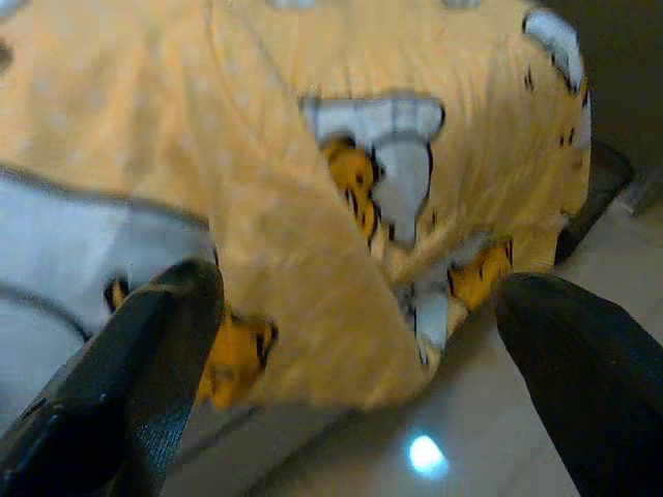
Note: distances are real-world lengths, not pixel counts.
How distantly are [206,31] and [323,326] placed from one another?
0.24 meters

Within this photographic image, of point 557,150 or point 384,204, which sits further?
point 557,150

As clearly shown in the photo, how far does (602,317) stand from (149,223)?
27.5 cm

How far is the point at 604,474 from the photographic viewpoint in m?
0.07

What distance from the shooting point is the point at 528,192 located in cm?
62.6

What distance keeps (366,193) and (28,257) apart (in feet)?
0.87

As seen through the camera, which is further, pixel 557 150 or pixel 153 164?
pixel 557 150

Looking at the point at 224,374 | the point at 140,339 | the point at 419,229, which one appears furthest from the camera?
the point at 419,229

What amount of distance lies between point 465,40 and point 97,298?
0.46 meters

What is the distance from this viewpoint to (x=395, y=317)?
388 millimetres

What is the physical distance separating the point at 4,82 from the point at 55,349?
178mm

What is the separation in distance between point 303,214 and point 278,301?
0.07m

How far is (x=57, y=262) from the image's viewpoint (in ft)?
0.86

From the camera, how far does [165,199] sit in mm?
290

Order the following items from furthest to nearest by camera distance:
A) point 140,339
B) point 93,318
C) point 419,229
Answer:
point 419,229 → point 93,318 → point 140,339

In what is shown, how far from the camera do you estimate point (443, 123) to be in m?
0.43

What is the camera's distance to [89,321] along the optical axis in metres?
0.27

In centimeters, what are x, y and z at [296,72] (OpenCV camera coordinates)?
(-3.3, -15.6, 37.7)

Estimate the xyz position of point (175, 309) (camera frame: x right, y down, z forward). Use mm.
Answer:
(-28, 11, 74)

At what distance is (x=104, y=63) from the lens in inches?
11.31

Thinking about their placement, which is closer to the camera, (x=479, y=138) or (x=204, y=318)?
(x=204, y=318)

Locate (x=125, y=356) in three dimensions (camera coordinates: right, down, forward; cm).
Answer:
(-3.1, 1.6, 6.2)

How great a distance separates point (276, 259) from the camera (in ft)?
1.04
